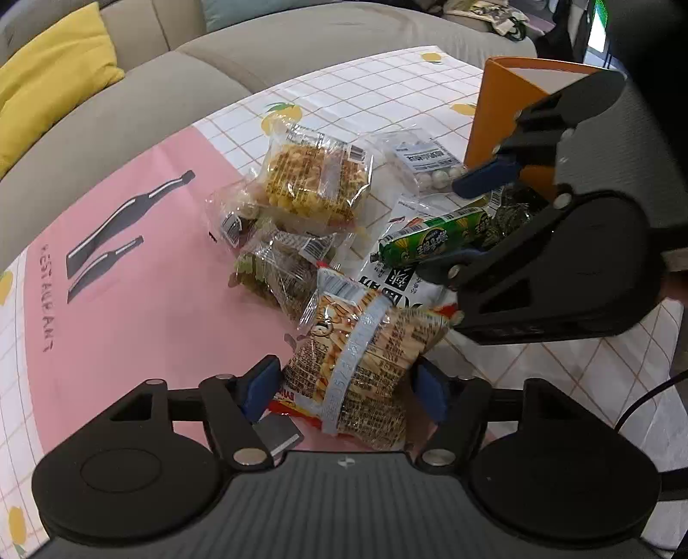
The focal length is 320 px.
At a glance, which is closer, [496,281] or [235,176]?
[496,281]

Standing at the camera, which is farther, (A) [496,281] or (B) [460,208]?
(B) [460,208]

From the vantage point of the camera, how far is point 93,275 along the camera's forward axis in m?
0.232

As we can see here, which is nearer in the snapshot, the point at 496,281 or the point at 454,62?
the point at 496,281

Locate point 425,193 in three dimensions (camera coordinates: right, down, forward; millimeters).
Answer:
(68, -79, 260)

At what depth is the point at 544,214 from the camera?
0.332 feet

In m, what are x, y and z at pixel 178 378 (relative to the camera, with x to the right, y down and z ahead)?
(-0.110, 0.060, 0.185)

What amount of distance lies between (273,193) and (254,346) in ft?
0.336

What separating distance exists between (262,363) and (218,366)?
0.082m

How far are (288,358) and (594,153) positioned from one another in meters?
0.192

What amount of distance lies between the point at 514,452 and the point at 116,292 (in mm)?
286

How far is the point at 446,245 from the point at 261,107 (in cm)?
31.5

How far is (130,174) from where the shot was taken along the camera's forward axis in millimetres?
310

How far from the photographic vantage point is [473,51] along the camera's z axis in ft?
2.041

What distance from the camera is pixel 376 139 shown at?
0.304 m

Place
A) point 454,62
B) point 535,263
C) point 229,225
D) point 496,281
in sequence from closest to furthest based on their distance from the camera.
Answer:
point 535,263
point 496,281
point 229,225
point 454,62

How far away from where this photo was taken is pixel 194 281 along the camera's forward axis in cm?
22.4

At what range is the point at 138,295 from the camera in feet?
0.718

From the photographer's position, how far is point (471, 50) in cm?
61.9

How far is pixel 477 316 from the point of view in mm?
114

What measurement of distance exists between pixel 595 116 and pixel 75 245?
43.3cm

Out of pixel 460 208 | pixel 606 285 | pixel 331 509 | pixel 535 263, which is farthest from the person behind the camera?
pixel 460 208

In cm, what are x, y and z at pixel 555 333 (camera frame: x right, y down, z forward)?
(6.8, 1.5, 8.8)
